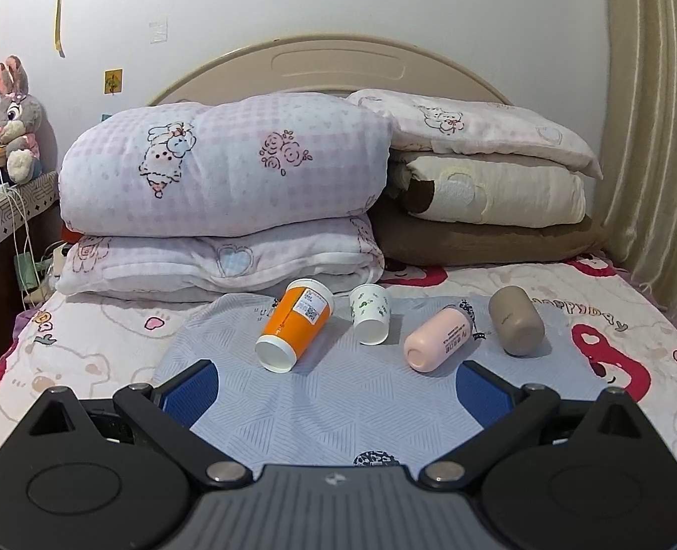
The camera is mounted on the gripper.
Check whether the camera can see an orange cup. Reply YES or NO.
YES

